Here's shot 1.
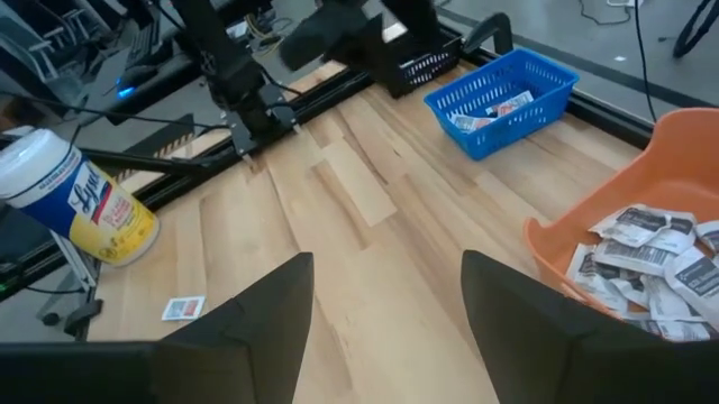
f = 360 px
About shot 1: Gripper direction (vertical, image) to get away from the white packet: up.
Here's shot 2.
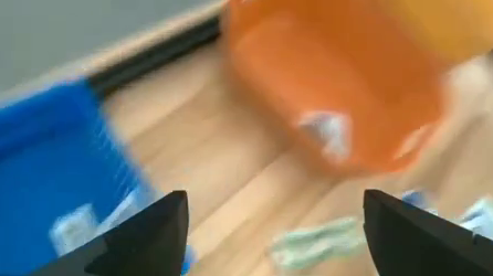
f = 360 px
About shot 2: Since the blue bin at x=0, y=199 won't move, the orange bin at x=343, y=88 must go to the left in the image to meet it.
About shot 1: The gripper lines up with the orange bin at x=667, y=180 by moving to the right.
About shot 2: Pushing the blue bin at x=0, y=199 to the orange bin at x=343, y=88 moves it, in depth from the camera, farther
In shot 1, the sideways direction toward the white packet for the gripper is right.
